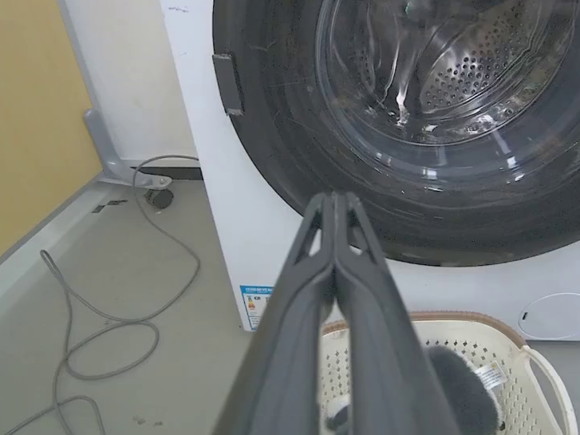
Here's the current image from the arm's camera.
- Report the depth value at pixel 69,2. Report lengths in cm. No need to be exact.
- ~91cm
- What is the Euclidean distance between pixel 534,122 and pixel 52,124? Report lengths in cm. No need to be exact.
- ~99cm
- Please determine how far apart pixel 385,113 and pixel 69,2 are. Report lengths in cm. No need to be exact.
- ~86cm
- Estimate the distance between the camera and pixel 63,1. Report lengths in cm. No need to be exact.
- ~91cm
- Say which is more distant from the camera: pixel 93,157 or pixel 570,203.
- Pixel 93,157
- quick q: pixel 385,113 under 23cm from the cam? (Y/N)
- N
- Give the depth of pixel 534,122 relative to the camera. Report lengths in cm. No need to be exact.
- ~42cm
- How far is pixel 93,157 located from pixel 63,1? Report lengths in cm. No need to be exact.
- ~38cm
